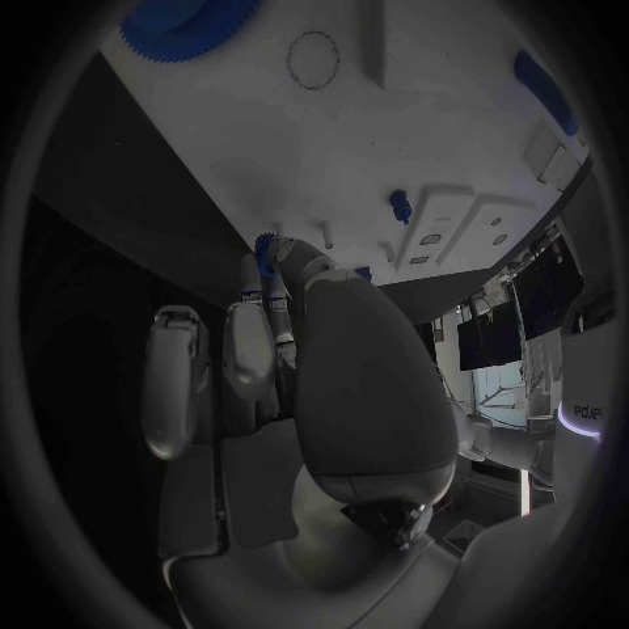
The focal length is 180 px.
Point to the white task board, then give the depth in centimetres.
<341, 146>, 8.5 centimeters
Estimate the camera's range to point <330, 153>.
Its depth is about 8.9 centimeters.
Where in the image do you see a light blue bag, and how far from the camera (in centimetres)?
This image doesn't seem to have a light blue bag in it.
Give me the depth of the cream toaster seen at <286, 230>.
I don't see any cream toaster in this image.
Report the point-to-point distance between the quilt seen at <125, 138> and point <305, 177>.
I don't see the quilt anywhere in the frame.
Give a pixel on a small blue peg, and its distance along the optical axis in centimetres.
<399, 205>, 11.4 centimeters
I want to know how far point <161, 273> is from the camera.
17.0 centimeters or so.
